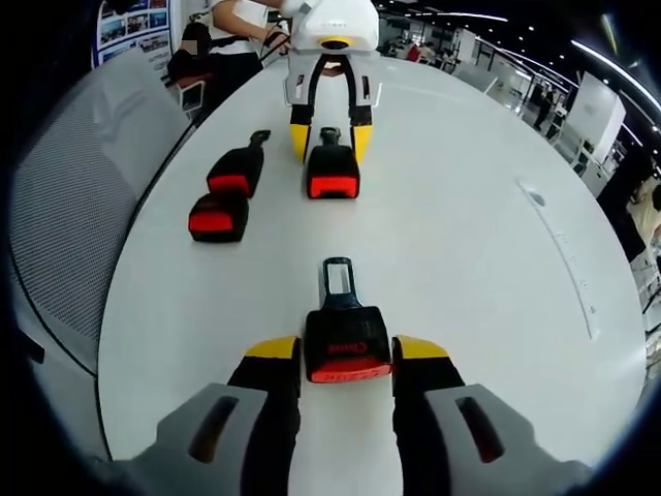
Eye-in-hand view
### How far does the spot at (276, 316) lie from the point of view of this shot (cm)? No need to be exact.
The camera is 15 centimetres from the spot at (276, 316).

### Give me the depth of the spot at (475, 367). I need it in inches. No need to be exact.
The spot at (475, 367) sits about 5 inches away.

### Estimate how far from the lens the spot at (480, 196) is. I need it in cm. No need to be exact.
Close to 24 centimetres.

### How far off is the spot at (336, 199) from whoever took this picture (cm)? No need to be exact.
It's about 22 centimetres away.

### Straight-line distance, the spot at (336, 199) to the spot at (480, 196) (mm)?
They're about 195 millimetres apart.

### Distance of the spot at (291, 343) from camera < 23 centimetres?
yes

